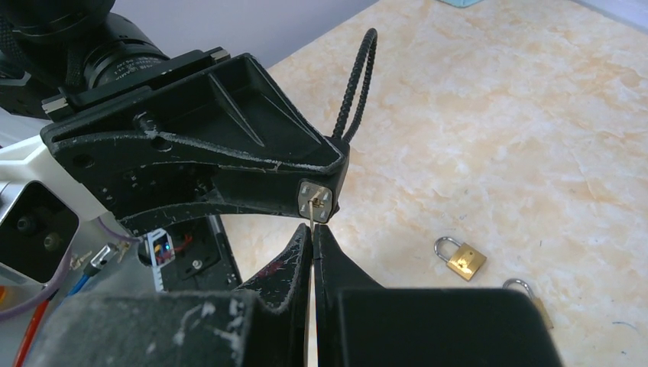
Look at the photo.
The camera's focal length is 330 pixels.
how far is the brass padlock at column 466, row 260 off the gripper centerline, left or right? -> 17.5 cm to the right.
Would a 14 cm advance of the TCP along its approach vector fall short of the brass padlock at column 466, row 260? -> No.
